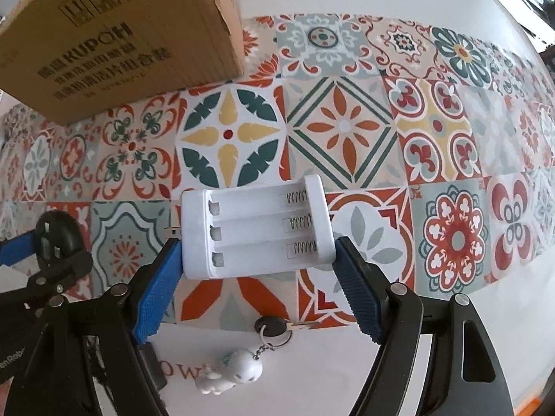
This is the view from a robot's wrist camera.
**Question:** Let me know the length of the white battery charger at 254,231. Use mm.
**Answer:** About 72 mm.

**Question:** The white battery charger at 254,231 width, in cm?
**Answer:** About 4.5 cm.

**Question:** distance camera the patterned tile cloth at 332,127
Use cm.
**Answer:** About 17.5 cm.

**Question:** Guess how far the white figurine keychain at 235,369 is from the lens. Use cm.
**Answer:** About 11.7 cm.

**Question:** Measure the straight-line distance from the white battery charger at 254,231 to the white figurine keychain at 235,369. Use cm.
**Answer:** About 9.8 cm.

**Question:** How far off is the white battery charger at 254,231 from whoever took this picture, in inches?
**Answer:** About 4.6 in.

